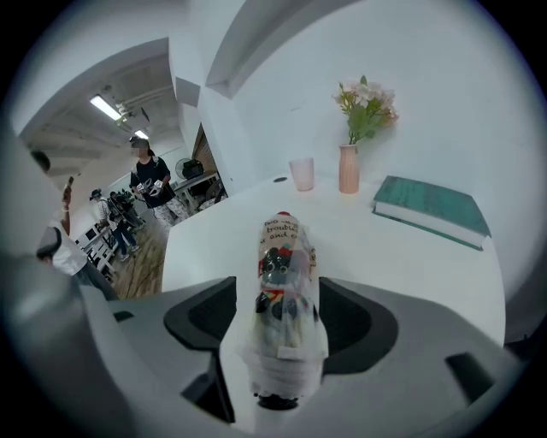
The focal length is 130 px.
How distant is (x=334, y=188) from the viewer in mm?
378

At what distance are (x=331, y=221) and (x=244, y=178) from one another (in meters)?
0.865

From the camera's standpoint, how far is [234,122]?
785 mm

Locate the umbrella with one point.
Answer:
[288,282]

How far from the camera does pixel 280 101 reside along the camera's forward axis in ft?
1.469

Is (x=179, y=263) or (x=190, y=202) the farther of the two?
(x=190, y=202)

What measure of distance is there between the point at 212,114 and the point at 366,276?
1108 mm

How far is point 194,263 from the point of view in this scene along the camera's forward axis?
0.791 feet

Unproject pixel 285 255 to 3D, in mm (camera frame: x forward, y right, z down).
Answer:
(131, 12, 41)

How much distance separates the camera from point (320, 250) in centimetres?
20.4

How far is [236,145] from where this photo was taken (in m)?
0.858

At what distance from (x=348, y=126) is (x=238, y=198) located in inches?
18.72

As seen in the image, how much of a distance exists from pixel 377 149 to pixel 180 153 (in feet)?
18.747

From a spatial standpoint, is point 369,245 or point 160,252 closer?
point 369,245

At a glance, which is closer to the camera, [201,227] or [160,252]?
[201,227]

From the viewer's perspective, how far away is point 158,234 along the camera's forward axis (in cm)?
226.8

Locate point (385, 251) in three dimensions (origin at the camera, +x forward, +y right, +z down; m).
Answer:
(0.160, 0.175, 0.055)

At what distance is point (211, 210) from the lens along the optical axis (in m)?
0.482
